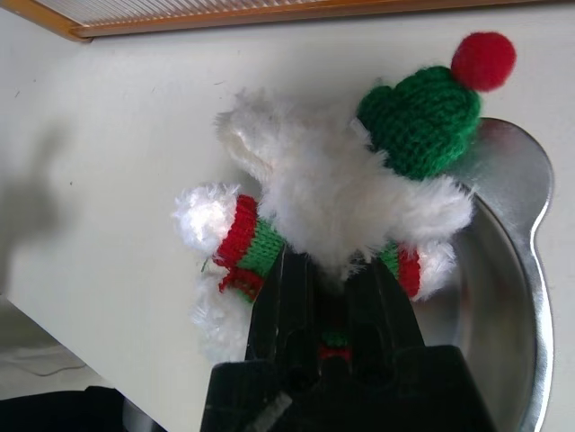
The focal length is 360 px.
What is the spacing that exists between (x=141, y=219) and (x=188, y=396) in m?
0.107

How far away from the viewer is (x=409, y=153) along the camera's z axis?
0.279 ft

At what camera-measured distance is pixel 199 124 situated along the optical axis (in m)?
0.211

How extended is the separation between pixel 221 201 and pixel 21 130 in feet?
1.042

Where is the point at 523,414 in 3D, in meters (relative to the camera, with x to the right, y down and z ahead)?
(0.074, 0.062, 0.109)

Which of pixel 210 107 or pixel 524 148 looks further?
pixel 210 107

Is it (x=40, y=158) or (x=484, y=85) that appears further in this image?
(x=40, y=158)

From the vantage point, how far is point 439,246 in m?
0.099

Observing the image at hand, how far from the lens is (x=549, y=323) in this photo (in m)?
0.112

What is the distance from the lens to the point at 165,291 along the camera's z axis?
197mm

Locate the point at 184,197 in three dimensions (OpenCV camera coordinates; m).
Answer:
(-0.030, -0.005, 0.104)

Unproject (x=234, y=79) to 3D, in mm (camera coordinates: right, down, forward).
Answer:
(-29, -78, 204)

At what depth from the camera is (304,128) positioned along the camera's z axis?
92 mm

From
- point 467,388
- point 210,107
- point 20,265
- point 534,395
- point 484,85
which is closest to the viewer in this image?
point 467,388

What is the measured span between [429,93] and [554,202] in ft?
0.214

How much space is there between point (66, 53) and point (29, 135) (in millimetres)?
78

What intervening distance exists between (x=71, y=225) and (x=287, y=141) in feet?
0.737

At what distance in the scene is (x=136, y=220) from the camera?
0.726ft

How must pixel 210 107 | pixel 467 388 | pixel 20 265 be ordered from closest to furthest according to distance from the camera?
pixel 467 388, pixel 210 107, pixel 20 265

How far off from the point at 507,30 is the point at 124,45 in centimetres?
24.8

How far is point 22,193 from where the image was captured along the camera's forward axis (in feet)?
0.963

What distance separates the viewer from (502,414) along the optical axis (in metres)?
0.112

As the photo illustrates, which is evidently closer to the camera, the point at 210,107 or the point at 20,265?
the point at 210,107
